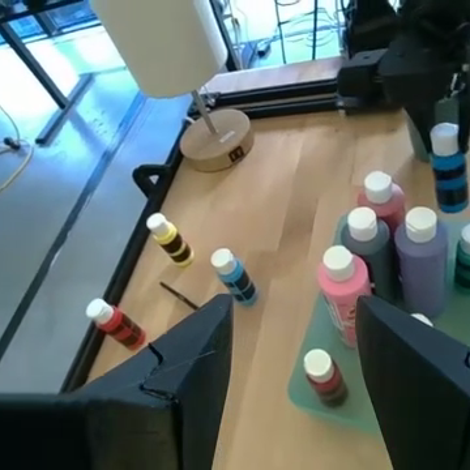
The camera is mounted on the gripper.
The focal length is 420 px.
how far is the pink bottle near x=342, y=272 off the gripper centerline, left or right? Tell me briefly.

Approximately 7.1 cm right.

With 50 cm more along my pointing direction, would I still be short of the pink bottle near x=342, y=272? (yes/no)

no

How much do the fingers need to go left or right to get in line with the purple bottle near x=423, y=234? Tell me briefly.

14.4 cm right or so.

How far does the arm still need to advance before the fingertips are even with the purple bottle near x=423, y=234? Tell me briefly.

Around 27.0 cm forward.

